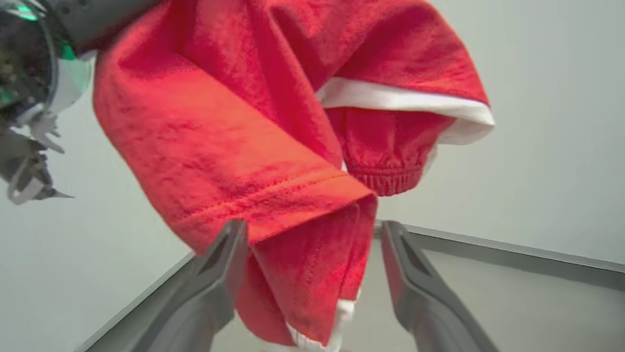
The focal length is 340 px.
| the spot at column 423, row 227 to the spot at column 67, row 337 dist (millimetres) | 756 |
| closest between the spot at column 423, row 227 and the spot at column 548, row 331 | spot at column 548, row 331 |
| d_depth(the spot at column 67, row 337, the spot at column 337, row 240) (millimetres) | 433 |
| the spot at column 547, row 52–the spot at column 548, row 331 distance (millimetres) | 481 |
